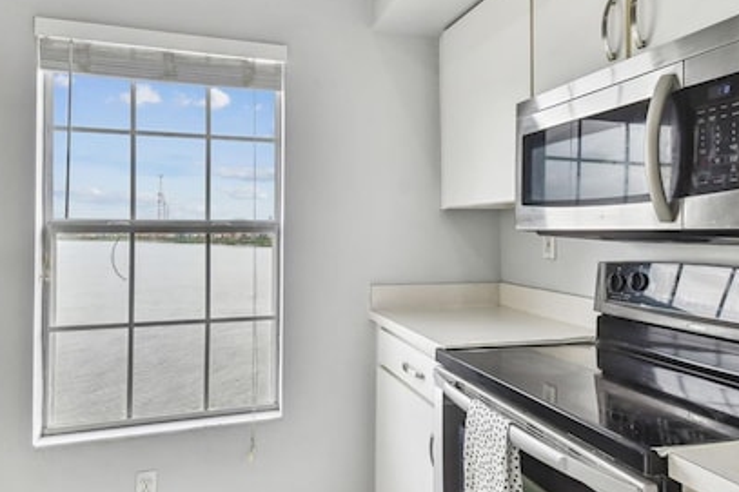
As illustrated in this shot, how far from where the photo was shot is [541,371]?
1.41m

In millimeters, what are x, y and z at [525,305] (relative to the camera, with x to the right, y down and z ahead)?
(643, 245, 2322)

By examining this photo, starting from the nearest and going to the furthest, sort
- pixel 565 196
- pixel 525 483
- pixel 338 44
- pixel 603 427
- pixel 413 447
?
pixel 603 427 → pixel 525 483 → pixel 565 196 → pixel 413 447 → pixel 338 44

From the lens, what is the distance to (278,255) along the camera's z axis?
2.26 metres

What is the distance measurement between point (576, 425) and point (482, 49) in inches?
56.3

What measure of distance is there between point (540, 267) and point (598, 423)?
4.18 ft

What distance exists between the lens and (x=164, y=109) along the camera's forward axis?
2.08m

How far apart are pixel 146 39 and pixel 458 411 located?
66.3 inches

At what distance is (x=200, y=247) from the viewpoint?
2.16 m

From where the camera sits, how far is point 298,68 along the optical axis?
2237mm

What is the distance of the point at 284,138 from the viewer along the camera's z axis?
223 centimetres

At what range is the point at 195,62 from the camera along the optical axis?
6.83 feet

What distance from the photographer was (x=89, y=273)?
2.02 m

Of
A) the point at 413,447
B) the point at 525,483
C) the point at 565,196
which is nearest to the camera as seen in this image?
the point at 525,483

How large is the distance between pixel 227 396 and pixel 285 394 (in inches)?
9.1

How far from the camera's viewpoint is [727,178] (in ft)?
3.56

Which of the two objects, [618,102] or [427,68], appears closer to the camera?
[618,102]

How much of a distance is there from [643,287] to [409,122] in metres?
1.21

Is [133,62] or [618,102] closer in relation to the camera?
[618,102]

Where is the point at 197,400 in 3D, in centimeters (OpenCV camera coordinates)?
(-67, 60, 216)

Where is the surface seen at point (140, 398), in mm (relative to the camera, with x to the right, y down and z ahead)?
(-870, 576, 2092)

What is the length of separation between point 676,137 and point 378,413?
5.17ft

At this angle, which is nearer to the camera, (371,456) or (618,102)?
(618,102)
